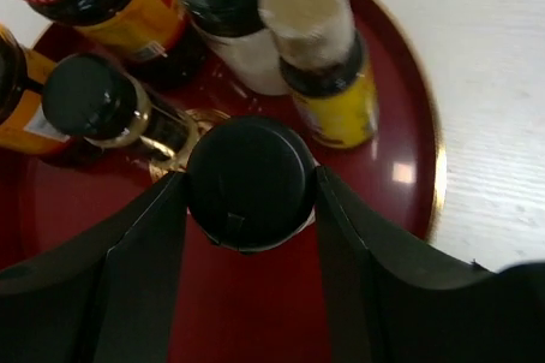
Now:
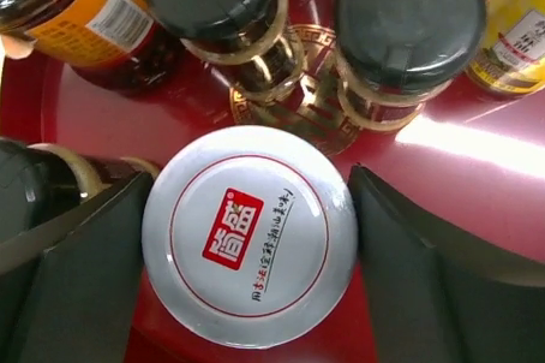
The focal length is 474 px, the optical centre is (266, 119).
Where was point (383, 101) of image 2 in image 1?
hidden
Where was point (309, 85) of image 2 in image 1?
hidden
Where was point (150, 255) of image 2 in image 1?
moved
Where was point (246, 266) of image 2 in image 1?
hidden
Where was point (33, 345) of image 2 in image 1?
on the gripper
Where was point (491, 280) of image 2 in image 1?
on the gripper
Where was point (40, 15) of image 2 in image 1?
out of view
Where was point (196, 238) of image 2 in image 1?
hidden
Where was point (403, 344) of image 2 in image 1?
on the gripper
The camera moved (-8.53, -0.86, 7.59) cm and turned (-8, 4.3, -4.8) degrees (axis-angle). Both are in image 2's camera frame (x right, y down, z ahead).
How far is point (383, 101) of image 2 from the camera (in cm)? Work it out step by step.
Same point in image 1: hidden, so can't triangulate
Depth ≈ 15.1 cm
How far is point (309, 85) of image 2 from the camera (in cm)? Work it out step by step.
Same point in image 1: hidden, so can't triangulate
Depth ≈ 23.4 cm
